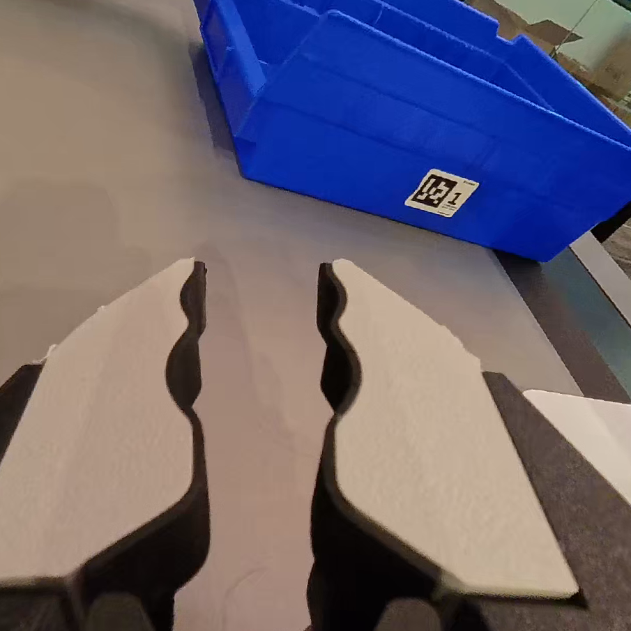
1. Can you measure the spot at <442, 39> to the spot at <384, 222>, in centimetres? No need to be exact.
approximately 22 cm
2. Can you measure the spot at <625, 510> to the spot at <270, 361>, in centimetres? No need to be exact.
approximately 18 cm
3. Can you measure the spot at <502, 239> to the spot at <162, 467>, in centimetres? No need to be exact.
approximately 39 cm
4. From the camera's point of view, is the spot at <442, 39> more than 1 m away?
no
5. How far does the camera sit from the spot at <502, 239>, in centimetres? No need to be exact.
approximately 42 cm
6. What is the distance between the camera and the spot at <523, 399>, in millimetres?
approximately 91 mm
